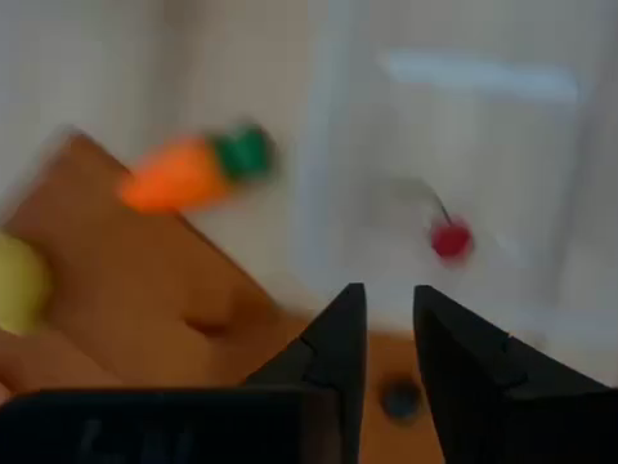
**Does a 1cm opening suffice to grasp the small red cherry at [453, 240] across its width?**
No.

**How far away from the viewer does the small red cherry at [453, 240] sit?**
Roughly 24.5cm.

